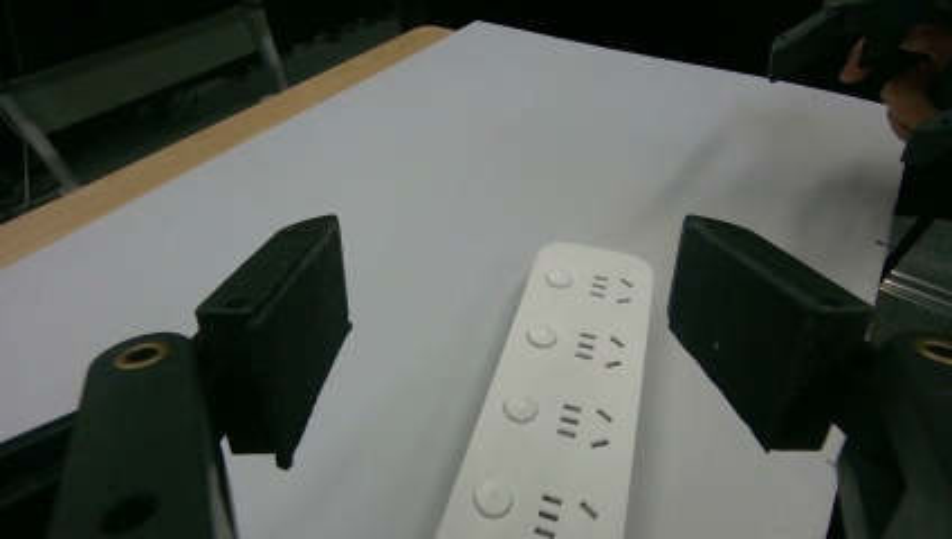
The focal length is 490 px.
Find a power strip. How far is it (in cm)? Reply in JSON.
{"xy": [539, 488], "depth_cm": 19.6}
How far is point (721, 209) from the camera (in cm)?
36.2
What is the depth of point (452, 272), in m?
0.329
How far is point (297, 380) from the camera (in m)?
0.085
